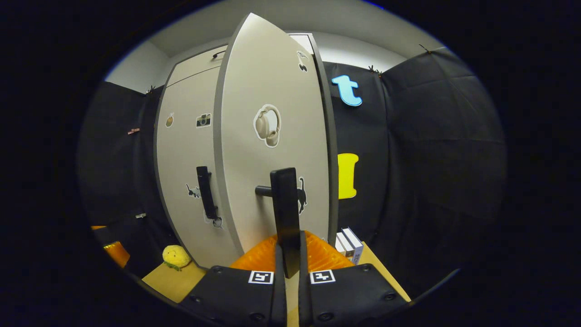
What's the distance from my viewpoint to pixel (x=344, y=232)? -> 50.2 centimetres.
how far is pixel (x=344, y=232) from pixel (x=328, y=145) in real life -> 42.5 centimetres.
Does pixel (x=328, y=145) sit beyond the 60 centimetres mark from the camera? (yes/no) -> No.
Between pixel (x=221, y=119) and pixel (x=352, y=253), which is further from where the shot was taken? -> Pixel (x=352, y=253).
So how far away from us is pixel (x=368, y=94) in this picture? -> 82.7 centimetres.
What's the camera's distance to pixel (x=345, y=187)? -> 82.9 centimetres.
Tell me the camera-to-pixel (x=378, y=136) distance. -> 83.6 centimetres.
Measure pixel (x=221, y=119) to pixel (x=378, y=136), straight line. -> 99.0 centimetres.
